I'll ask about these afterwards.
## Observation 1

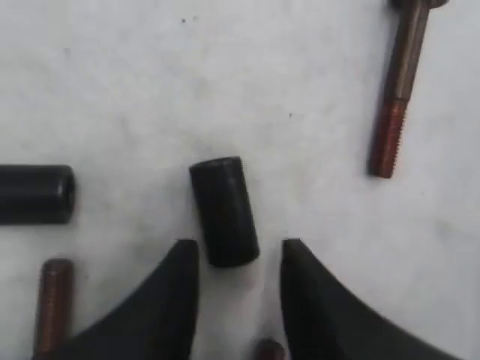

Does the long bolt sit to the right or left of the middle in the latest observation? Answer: right
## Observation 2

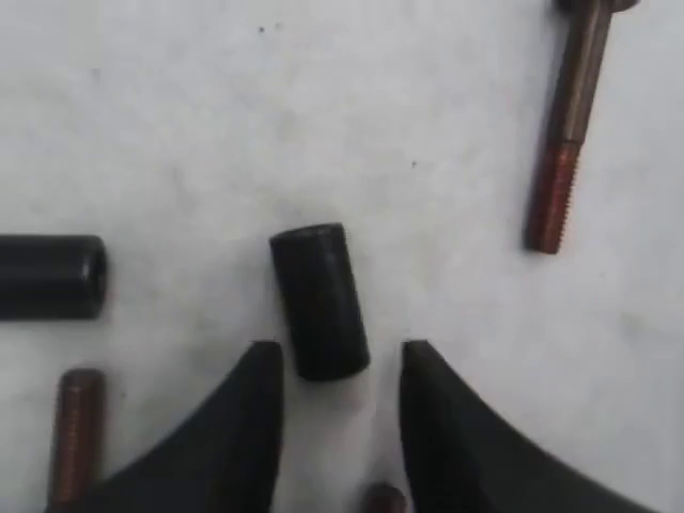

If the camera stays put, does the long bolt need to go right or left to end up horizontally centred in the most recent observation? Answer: left
